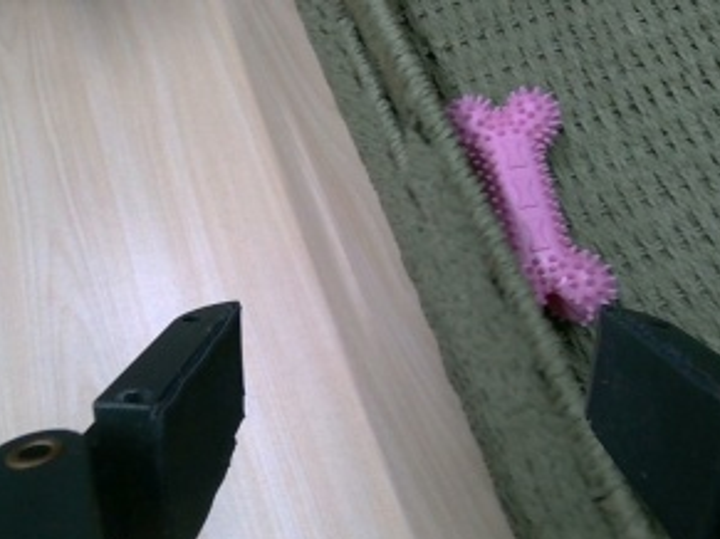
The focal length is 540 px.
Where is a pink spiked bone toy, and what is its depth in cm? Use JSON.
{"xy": [508, 132], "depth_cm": 24.7}
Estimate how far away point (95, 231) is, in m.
0.285
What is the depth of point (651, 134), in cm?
27.3
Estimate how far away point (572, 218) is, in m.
0.262
